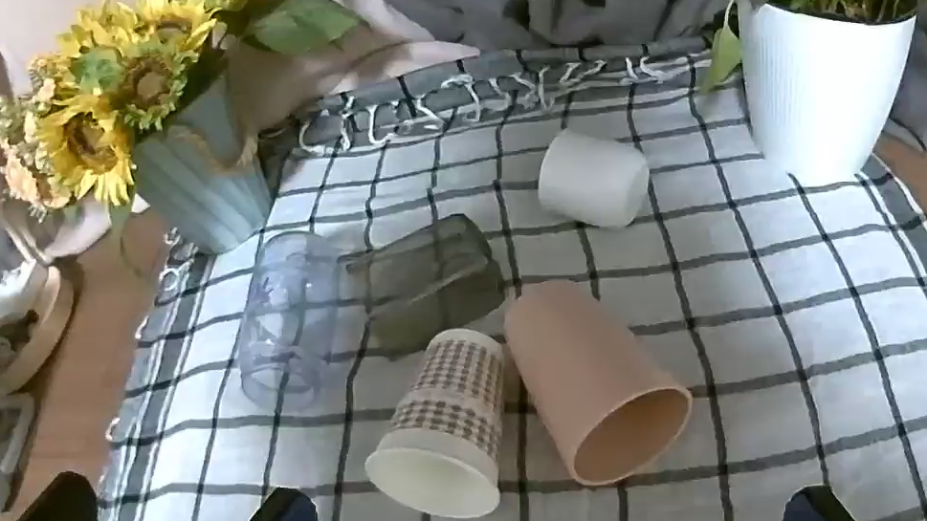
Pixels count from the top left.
To push the patterned paper cup at x=436, y=456 closer to the white planter, which way in the camera image should the gripper shove it, right or left? -> right
Leaving out the nearer of the white cup at x=590, y=180 and the patterned paper cup at x=436, y=456 to the camera, is the patterned paper cup at x=436, y=456 the one left? -> no
From the camera's view, which side of the white planter should you push, right or left, to slide it away from the patterned paper cup at x=436, y=456? -> left
